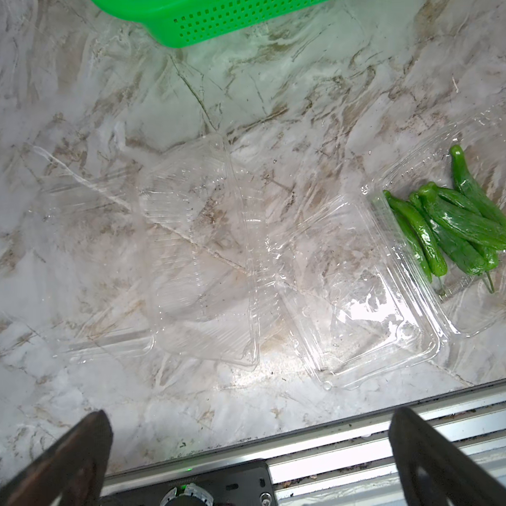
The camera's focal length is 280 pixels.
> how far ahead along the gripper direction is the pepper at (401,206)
around 23.1 cm
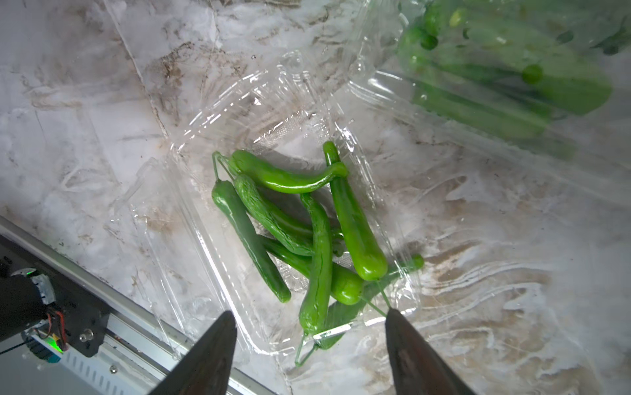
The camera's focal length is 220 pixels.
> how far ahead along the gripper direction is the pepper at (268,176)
around 10.6 cm
